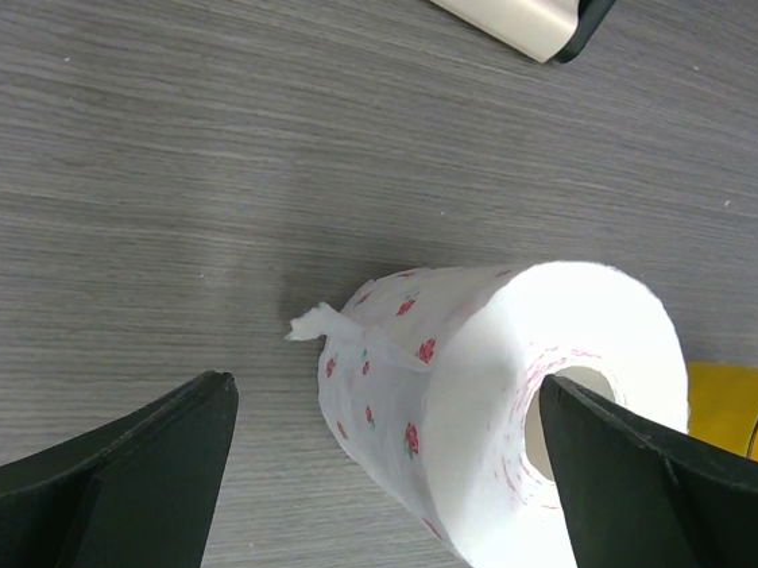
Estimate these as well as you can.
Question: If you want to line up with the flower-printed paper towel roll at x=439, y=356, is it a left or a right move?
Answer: right

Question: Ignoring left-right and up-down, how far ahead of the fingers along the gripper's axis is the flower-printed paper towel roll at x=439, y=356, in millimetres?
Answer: 9

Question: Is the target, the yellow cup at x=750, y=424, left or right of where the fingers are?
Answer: right

